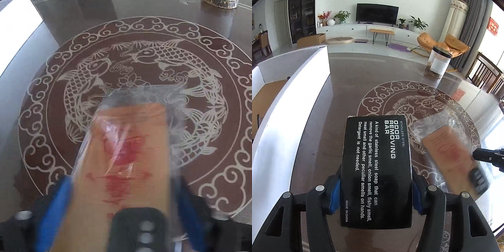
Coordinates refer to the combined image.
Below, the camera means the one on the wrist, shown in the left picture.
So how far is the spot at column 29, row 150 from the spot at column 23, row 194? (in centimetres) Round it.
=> I get 6 cm.
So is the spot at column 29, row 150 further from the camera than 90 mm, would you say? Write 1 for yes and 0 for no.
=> 1
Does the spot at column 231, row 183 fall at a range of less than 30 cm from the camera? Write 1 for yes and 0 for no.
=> 1
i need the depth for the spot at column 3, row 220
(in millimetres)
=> That's 186 mm.
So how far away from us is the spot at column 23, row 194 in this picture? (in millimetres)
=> Looks like 197 mm.
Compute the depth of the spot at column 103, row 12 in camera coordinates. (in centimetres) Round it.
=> The depth is 32 cm.
